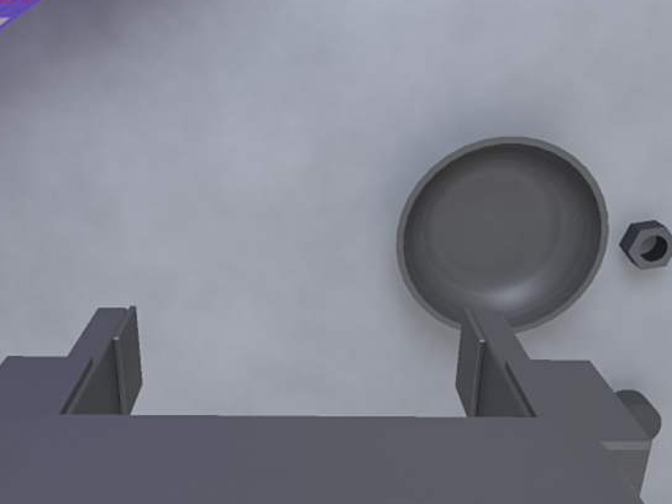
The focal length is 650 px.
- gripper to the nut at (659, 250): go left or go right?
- right
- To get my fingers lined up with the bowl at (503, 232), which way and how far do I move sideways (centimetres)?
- 9.2 centimetres right
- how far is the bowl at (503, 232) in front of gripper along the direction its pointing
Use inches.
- approx. 4.9 inches
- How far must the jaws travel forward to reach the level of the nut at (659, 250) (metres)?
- approx. 0.123 metres
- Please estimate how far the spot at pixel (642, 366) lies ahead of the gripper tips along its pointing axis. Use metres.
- approx. 0.125 metres
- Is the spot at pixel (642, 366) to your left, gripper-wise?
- no
